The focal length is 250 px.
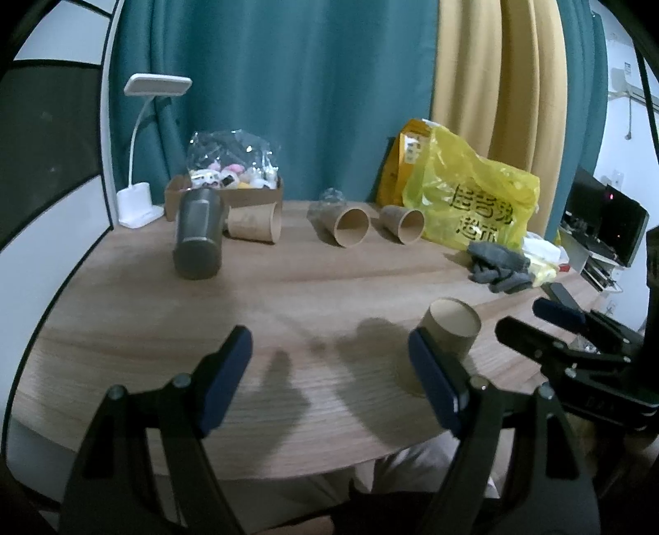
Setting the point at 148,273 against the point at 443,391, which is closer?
the point at 443,391

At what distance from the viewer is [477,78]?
50.8 centimetres

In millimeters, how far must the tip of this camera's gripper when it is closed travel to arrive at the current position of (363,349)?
154

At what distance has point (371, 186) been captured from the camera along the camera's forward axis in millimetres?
677

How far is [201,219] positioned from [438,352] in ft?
1.113

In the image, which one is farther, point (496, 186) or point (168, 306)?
point (496, 186)

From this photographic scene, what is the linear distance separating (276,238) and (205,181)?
0.190 m

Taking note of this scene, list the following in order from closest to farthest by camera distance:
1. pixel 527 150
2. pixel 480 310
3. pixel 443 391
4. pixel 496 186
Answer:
pixel 443 391 → pixel 480 310 → pixel 496 186 → pixel 527 150

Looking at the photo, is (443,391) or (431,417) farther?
(431,417)

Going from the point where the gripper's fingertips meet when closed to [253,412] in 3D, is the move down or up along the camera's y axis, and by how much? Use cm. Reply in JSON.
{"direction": "down", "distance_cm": 9.2}

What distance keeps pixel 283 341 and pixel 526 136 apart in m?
0.905

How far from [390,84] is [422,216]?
0.367 meters

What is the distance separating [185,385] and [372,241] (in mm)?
459

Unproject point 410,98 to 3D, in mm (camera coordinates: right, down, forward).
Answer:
(225, -462, 556)

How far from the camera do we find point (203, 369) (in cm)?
8.0

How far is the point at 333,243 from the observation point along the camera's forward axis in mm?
471

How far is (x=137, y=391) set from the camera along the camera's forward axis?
0.170 meters

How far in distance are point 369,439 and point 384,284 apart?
237mm

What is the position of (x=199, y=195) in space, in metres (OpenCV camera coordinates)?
(-0.213, -0.118, 0.367)

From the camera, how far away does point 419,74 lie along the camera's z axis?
521 millimetres

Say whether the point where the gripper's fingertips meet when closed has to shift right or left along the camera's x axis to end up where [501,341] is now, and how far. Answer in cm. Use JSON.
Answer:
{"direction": "right", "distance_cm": 11.4}

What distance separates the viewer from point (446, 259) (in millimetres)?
471

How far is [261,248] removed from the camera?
420 millimetres

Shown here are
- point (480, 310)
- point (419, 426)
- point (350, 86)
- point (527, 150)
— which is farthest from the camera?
point (527, 150)

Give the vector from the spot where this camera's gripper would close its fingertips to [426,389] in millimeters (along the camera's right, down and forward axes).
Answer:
(41, 16, -40)

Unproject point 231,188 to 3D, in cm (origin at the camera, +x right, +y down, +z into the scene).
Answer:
(-19.5, -15.9, 46.9)

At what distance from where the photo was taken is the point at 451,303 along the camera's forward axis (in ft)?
0.727
